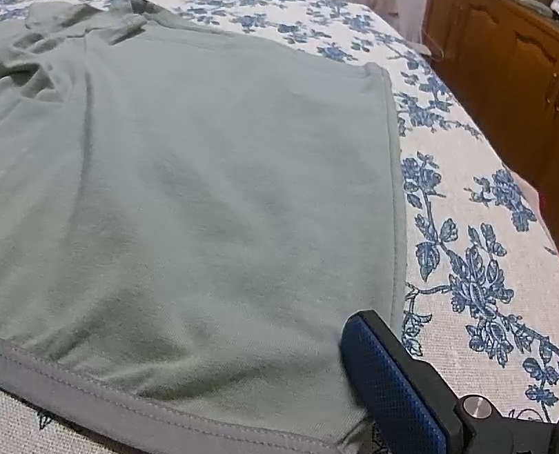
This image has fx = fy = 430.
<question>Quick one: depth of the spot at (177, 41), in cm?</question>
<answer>About 27 centimeters from the camera.</answer>
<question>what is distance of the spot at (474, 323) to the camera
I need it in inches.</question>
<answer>Roughly 5 inches from the viewpoint.</answer>
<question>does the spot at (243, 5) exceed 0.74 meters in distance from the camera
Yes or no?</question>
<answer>No.</answer>
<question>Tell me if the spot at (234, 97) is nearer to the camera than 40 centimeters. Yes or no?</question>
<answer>Yes.</answer>
